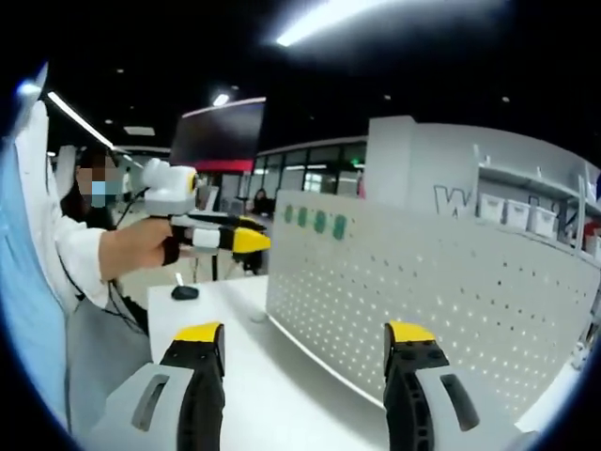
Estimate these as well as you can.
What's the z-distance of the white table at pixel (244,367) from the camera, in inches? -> 13.5
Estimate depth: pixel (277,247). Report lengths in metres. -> 0.511
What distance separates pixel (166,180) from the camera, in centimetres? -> 20.0
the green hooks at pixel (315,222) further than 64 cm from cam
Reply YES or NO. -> NO.
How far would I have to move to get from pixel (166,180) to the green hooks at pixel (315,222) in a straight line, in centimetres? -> 28.7
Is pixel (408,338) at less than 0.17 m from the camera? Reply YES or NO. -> YES.
